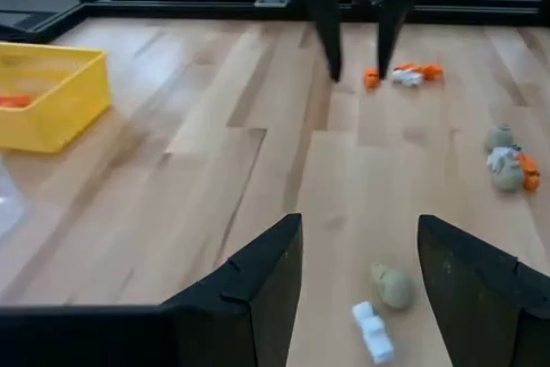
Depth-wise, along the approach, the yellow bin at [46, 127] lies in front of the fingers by 0.207m.
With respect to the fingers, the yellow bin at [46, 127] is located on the left.
